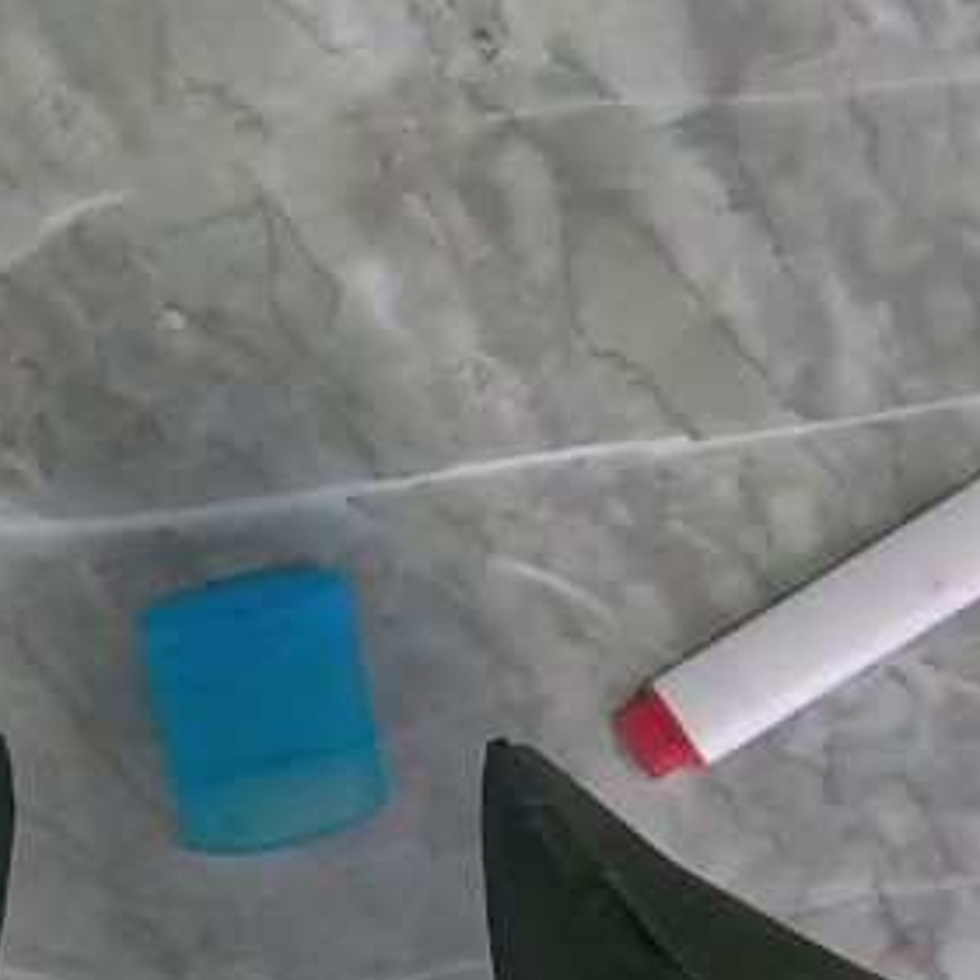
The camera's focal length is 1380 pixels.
Operator: Which arrow key, right or left, moves a cursor on this image from the blue cap at pixel (257, 652) toward the red cap at pixel (649, 722)?
Robot: Right.
Operator: Where would you grab the blue cap at pixel (257, 652), its right or left side, to pull it in toward the middle of the image?
Robot: Right.
Operator: Would the horizontal pixel coordinate of the centre be smaller than that of the red cap at pixel (649, 722)?
Robot: Yes.
